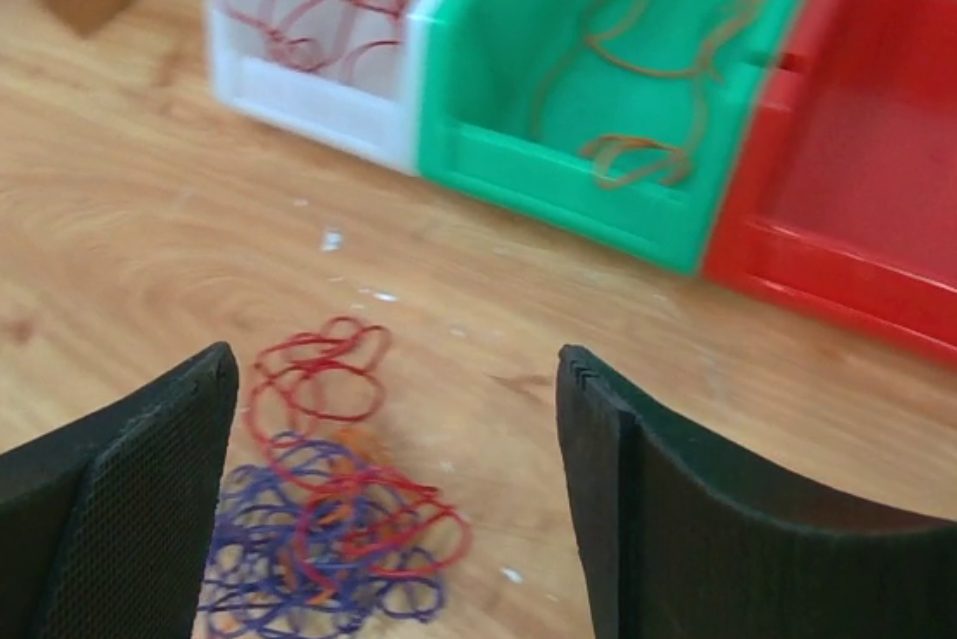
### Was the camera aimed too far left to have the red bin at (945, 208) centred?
yes

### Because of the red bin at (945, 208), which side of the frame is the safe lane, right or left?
left

